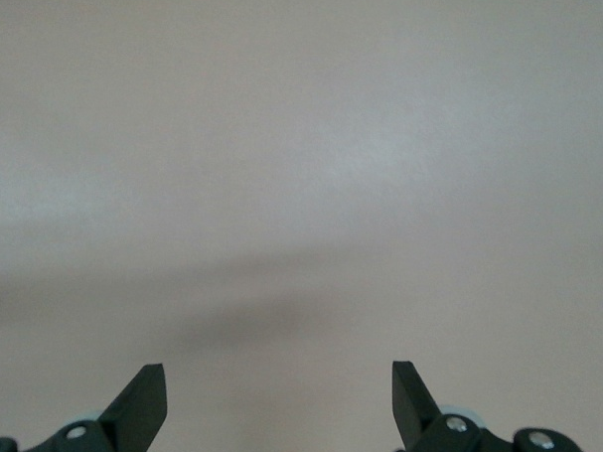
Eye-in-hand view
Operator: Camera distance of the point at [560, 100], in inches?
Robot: It's roughly 20.3 in from the lens.
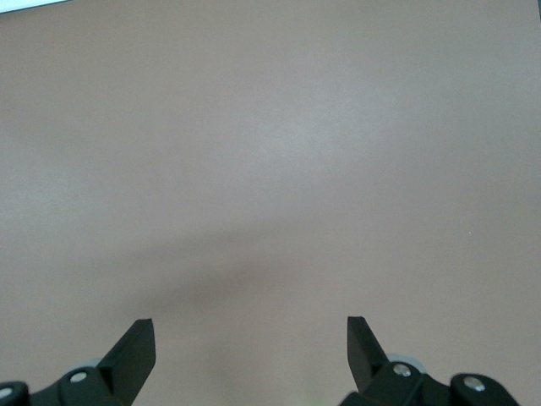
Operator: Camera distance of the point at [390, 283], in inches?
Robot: It's roughly 25.7 in from the lens.
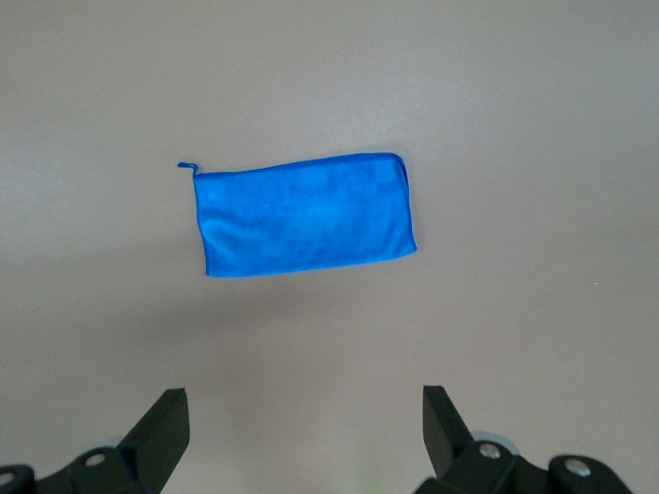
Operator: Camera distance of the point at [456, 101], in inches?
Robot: It's roughly 20.8 in from the lens.
